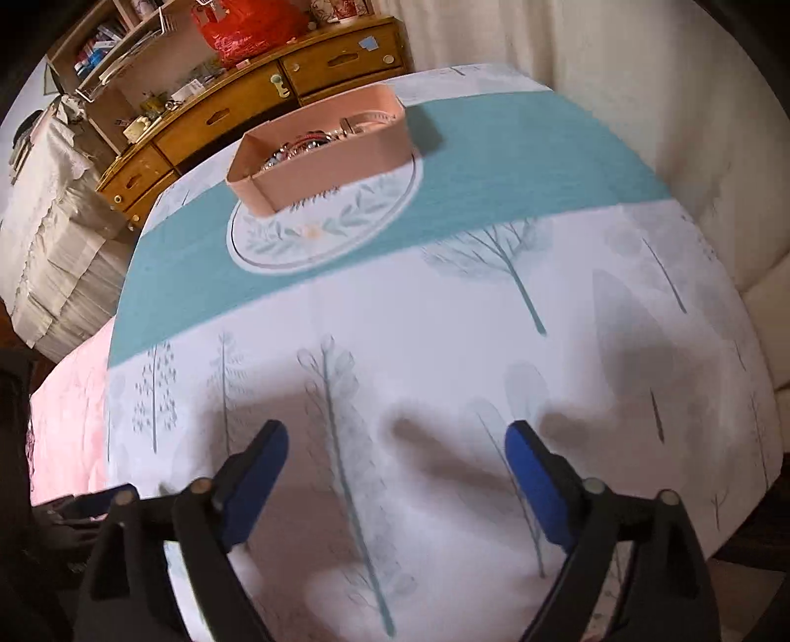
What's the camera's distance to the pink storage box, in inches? 8.5 in.
